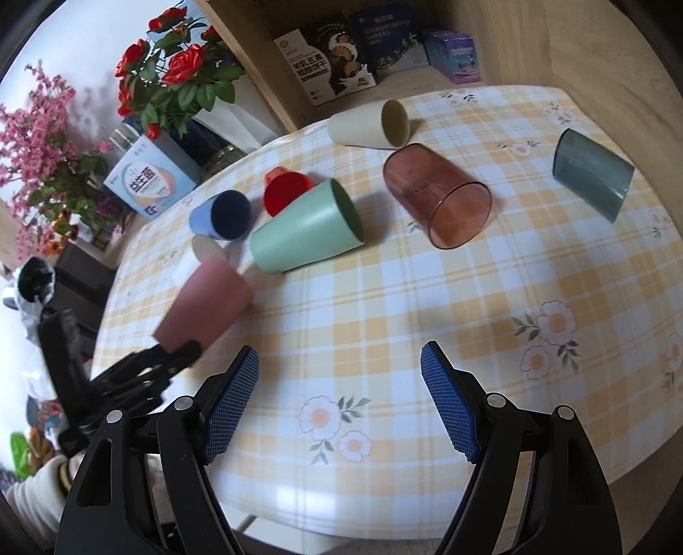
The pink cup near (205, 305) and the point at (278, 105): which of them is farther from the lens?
point at (278, 105)
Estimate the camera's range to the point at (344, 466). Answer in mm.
172
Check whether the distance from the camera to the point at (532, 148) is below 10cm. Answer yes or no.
No.
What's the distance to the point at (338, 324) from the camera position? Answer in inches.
9.2
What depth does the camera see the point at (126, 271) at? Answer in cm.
55.6
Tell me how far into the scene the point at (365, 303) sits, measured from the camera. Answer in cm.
23.3
